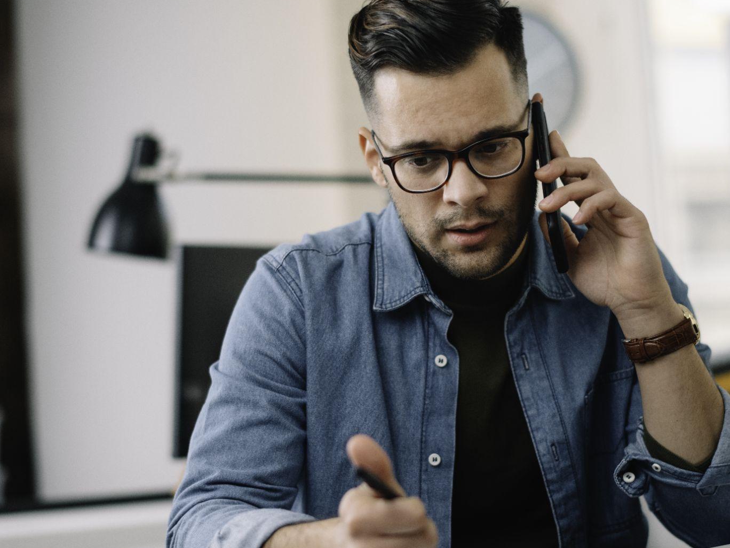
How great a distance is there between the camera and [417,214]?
128cm

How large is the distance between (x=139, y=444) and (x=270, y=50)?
1468 mm

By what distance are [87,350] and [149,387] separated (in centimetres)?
25

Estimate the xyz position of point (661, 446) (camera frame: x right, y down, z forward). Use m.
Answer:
(0.34, 0.20, 1.17)

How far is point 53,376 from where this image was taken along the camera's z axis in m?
3.65

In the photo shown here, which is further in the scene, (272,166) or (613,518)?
(272,166)

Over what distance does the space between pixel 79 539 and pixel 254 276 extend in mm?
970

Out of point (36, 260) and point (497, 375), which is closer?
point (497, 375)

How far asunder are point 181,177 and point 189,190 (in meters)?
1.40

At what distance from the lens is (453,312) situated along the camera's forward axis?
4.40ft

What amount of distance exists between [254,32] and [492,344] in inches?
104

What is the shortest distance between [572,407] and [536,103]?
0.39 meters

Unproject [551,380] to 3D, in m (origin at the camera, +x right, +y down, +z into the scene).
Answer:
(0.24, 0.13, 1.31)

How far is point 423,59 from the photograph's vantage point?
1255 mm

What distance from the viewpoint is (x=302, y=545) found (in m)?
0.88

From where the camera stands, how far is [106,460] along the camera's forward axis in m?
3.64

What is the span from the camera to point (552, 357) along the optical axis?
1.32 metres

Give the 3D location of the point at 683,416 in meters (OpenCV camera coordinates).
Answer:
(0.36, 0.16, 1.15)

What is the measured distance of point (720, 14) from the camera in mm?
4398

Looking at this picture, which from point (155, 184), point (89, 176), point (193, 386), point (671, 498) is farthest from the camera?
point (89, 176)

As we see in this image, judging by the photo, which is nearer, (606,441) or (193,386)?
(606,441)

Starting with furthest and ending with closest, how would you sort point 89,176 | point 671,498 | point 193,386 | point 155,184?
1. point 89,176
2. point 155,184
3. point 193,386
4. point 671,498

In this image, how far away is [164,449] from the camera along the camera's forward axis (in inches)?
143
